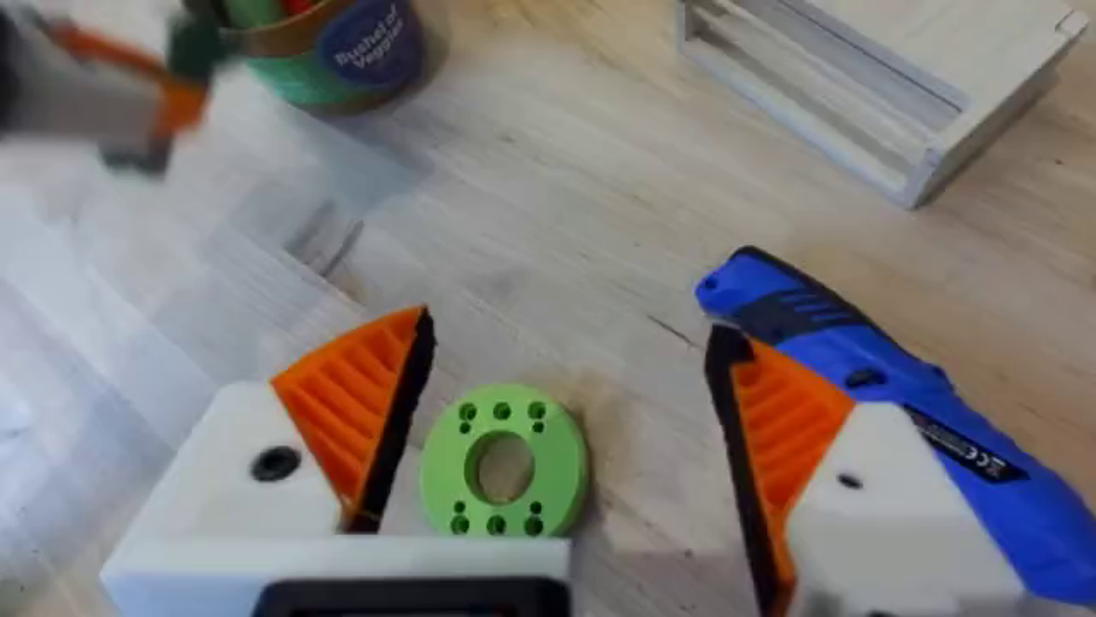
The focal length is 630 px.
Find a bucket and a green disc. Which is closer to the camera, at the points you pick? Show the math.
Bucket: at (336, 57), depth: about 39.4 cm
Green disc: at (507, 410), depth: about 34.2 cm
Depths: 34.2 < 39.4
Closer to the camera: green disc
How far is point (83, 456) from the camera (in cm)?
39.7
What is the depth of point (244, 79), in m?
0.494
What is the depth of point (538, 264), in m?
0.382
